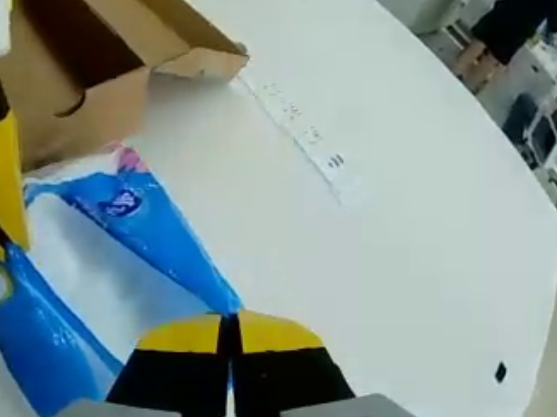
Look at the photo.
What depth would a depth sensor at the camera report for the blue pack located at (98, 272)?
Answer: 4.7 inches
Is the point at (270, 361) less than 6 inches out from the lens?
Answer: yes
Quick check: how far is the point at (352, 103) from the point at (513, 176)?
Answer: 17.7 inches
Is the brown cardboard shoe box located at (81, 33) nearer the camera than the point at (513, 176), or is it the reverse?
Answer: the brown cardboard shoe box located at (81, 33)
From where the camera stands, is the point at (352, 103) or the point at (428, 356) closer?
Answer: the point at (428, 356)
